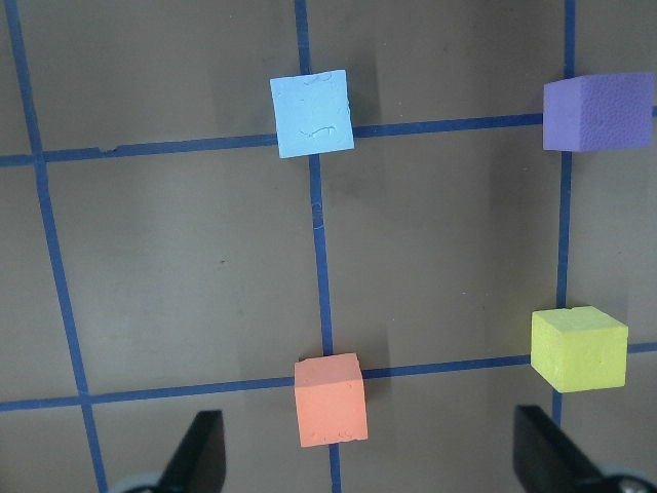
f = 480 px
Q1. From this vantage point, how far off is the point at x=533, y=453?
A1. The depth at the point at x=533, y=453 is 5.2 inches.

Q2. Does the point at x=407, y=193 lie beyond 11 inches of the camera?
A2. yes

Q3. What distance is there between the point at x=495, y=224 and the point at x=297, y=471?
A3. The segment joining the point at x=495, y=224 and the point at x=297, y=471 has a length of 12.7 inches.

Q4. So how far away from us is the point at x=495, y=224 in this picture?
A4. The camera sees the point at x=495, y=224 at a depth of 17.8 inches.

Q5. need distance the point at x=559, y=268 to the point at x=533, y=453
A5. The point at x=559, y=268 and the point at x=533, y=453 sit about 14.8 inches from each other.

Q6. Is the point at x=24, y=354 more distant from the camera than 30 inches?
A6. no

